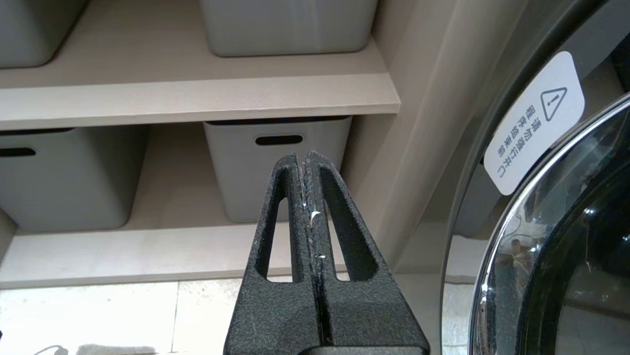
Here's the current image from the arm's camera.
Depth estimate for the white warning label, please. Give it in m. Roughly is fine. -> 0.22 metres
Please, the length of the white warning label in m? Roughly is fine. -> 0.08 metres
